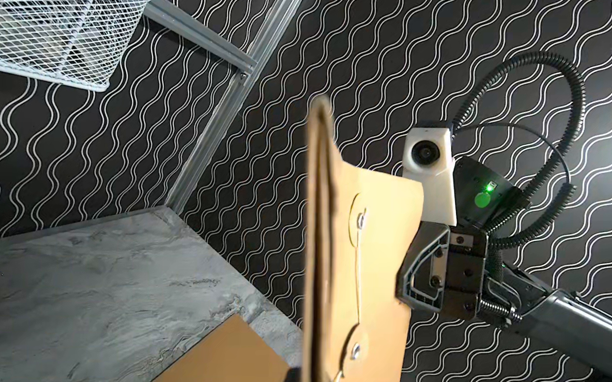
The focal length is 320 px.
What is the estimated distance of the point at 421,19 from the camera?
67.0 centimetres

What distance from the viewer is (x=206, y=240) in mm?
883

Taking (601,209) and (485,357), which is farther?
(485,357)

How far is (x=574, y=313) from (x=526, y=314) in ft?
0.188

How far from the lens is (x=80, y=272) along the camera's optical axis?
1.670ft

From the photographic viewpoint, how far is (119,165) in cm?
63.9

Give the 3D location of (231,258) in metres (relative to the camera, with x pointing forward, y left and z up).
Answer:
(0.859, 0.204, -0.176)

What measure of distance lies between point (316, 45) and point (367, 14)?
127mm

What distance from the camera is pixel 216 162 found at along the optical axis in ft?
2.814

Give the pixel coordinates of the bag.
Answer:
[374,284]

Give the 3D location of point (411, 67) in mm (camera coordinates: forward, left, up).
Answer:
(681, -223, 244)

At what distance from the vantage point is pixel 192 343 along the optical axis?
530 millimetres

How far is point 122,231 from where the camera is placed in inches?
25.48

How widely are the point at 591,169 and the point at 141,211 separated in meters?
0.933

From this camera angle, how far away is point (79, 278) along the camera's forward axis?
0.497 meters

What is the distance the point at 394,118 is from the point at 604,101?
36.9cm

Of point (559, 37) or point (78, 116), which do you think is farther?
point (559, 37)

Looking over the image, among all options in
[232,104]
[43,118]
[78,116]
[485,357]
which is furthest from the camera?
[232,104]
